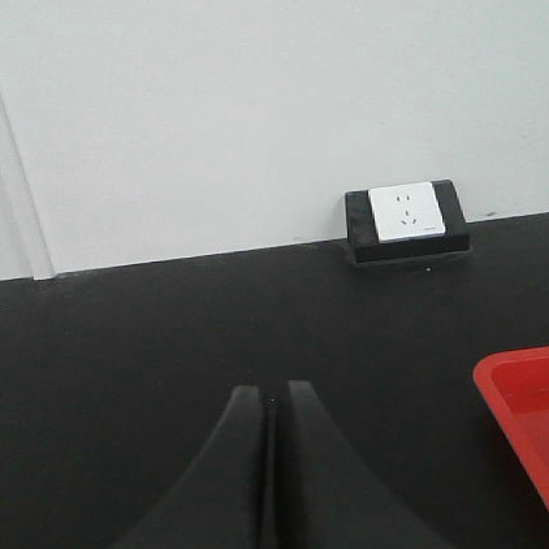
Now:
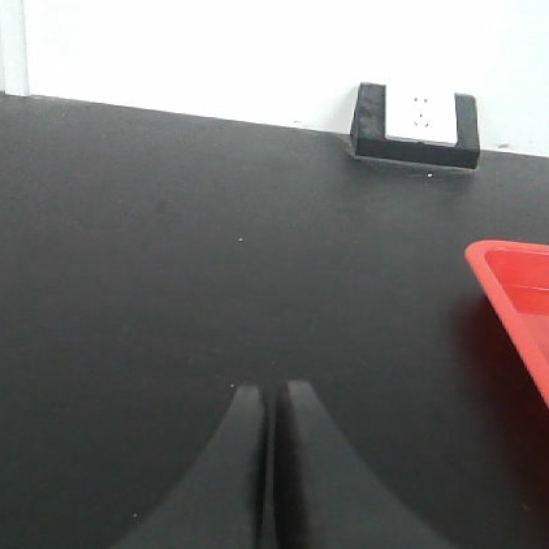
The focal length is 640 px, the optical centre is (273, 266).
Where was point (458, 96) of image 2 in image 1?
[436, 185]
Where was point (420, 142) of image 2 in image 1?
[412, 239]
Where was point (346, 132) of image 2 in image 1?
[344, 237]
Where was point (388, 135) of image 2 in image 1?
[381, 240]
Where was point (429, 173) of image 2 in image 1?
[427, 267]
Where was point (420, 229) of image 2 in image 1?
[430, 340]
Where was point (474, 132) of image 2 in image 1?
[459, 216]
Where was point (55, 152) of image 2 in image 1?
[90, 339]
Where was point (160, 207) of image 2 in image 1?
[194, 379]
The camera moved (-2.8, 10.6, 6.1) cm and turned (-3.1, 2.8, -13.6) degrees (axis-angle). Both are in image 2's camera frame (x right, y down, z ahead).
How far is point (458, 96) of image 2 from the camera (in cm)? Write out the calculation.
Same point in image 1: (436, 185)
Lens distortion: small
Without the rotation = (436, 185) rotated by (3.1, -2.8, 13.6) degrees = (423, 188)
Shift in y = 188 − 96 = 92 px
Pixels from centre = 188 − 266 = -78 px
Depth = (focal length × move down − pixels from centre × move ahead) / shift = (640 × 10.6 − (-78) × 6.1) / 92 = (6784 − (-475.8)) / 92 = 7259.8 / 92 = 78.9 cm
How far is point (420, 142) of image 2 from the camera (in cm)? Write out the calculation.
Same point in image 1: (412, 239)
Lens distortion: small
Without the rotation = (412, 239) rotated by (3.1, -2.8, 13.6) degrees = (387, 235)
Shift in y = 235 − 142 = 93 px
Pixels from centre = 235 − 266 = -31 px
Depth = (focal length × move down − pixels from centre × move ahead) / shift = (640 × 10.6 − (-31) × 6.1) / 93 = (6784 − (-189.1)) / 93 = 6973.1 / 93 = 75.0 cm
